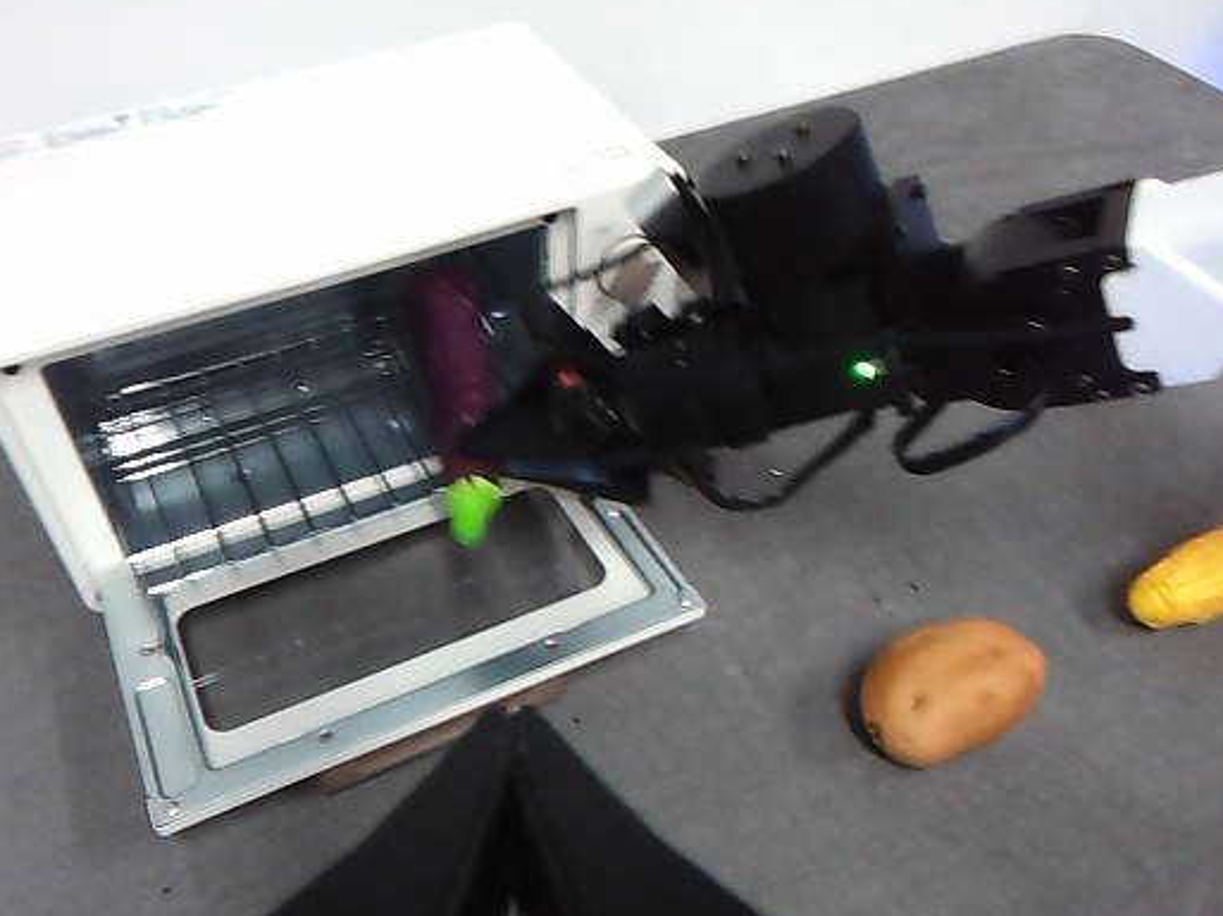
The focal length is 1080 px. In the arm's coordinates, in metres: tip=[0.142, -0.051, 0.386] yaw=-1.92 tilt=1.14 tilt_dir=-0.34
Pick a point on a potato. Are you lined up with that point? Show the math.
Potato: at (950, 688)
Going straight down, the gripper lands: below the picture
Offset right in the picture ~ 0.194 m
Offset up in the picture ~ 0.241 m
Picture right, in the arm's axes = (cos(yaw), sin(yaw)) = (cos(-1.92), sin(-1.92)) = (-0.342, -0.940)
Picture up, in the arm's axes = (-sin(yaw), cos(yaw)) = (0.940, -0.342)
Move = offset right * picture right + offset up * picture up = 0.194 * (-0.342, -0.940) + 0.241 * (0.940, -0.342) = (0.160, -0.265) m
New position = tip + move = (0.142, -0.051) + (0.160, -0.265) = (0.302, -0.316) m
Length of the move = sqrt(0.160**2 + (-0.265)**2) = 0.310 m
Lined up (within 0.02 m)? 0.310 >= 0.02, so no
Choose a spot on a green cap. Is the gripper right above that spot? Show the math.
Green cap: at (473, 497)
Going straight down, the gripper lands: below the picture
Offset right in the picture ~ -0.031 m
Offset up in the picture ~ 0.340 m
Picture right, in the arm's axes = (cos(yaw), sin(yaw)) = (cos(-1.92), sin(-1.92)) = (-0.342, -0.940)
Picture up, in the arm's axes = (-sin(yaw), cos(yaw)) = (0.940, -0.342)
Move = offset right * picture right + offset up * picture up = -0.031 * (-0.342, -0.940) + 0.340 * (0.940, -0.342) = (0.330, -0.087) m
New position = tip + move = (0.142, -0.051) + (0.330, -0.087) = (0.472, -0.138) m
Length of the move = sqrt(0.330**2 + (-0.087)**2) = 0.341 m
Lined up (within 0.02 m)? 0.341 >= 0.02, so no
